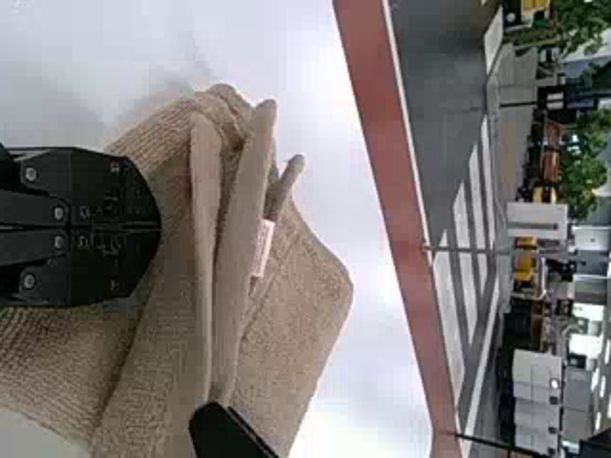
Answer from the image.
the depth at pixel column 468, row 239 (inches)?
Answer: ~209.3in
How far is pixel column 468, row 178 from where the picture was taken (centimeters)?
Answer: ~519.5cm
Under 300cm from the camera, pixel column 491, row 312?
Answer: no
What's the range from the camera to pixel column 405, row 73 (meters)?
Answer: ~3.031m
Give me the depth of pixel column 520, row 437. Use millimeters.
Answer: ~7993mm
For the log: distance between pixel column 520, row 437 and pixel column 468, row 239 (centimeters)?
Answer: ~513.9cm
